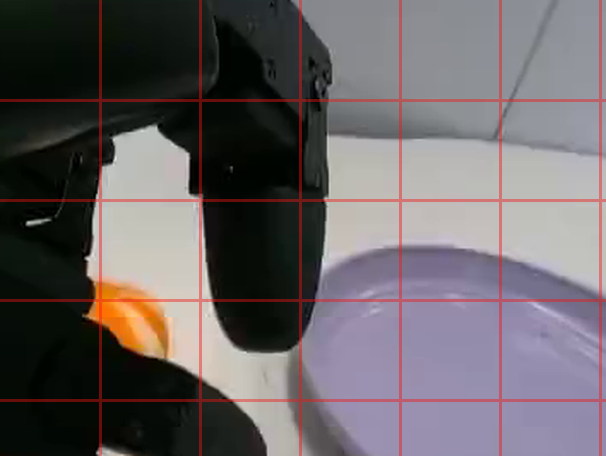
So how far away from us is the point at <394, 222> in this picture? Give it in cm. The distance between the lens and the point at <394, 222> is 44.5 cm.
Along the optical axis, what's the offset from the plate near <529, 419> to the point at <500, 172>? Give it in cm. With the plate near <529, 419> set to zero depth, the point at <500, 172> sits at 25.6 cm.
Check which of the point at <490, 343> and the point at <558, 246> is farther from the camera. When the point at <490, 343> and the point at <558, 246> are compared by camera distance, the farther is the point at <558, 246>.
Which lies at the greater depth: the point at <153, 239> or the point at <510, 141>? Comparing the point at <510, 141> and the point at <153, 239>, the more distant object is the point at <510, 141>.
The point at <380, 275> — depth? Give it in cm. Along the camera's viewing axis, the point at <380, 275> is 36.5 cm out.
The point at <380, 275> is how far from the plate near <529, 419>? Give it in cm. The direct distance between the plate near <529, 419> and the point at <380, 275> works out to 10.3 cm.
